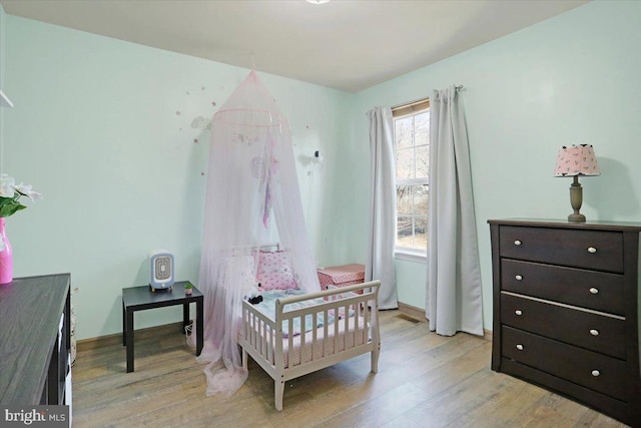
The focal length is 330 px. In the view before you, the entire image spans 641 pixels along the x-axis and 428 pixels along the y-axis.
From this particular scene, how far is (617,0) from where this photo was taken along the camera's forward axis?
2.24m

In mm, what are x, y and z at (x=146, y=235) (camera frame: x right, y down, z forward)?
(-1573, 190, 3014)

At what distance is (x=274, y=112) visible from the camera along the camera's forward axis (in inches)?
111

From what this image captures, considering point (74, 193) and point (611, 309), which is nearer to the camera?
point (611, 309)

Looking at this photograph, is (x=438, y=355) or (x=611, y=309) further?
(x=438, y=355)

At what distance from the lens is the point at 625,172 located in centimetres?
223

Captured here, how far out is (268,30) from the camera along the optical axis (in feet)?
8.82

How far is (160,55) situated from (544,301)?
365cm

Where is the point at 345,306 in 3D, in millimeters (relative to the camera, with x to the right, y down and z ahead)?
(167, 627, 2266)

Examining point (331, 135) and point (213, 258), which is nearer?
point (213, 258)

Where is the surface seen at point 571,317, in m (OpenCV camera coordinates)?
(1.54, 0.63, 2.04)

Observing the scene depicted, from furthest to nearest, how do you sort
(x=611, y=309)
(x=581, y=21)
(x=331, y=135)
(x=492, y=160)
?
(x=331, y=135)
(x=492, y=160)
(x=581, y=21)
(x=611, y=309)

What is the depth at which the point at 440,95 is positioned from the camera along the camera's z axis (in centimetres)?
321

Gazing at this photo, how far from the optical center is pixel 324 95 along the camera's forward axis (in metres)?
4.09

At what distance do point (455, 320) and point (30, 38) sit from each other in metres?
4.21

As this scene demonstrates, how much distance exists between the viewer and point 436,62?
332 centimetres

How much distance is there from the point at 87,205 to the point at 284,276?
1742 millimetres

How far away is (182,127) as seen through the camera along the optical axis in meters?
3.14

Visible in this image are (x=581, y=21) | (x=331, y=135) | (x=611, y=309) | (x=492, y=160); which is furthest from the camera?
(x=331, y=135)

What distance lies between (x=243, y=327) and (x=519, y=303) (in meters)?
1.95

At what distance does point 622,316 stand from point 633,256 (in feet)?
1.13

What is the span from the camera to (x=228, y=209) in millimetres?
2668

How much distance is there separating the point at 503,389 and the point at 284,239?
1.87 metres
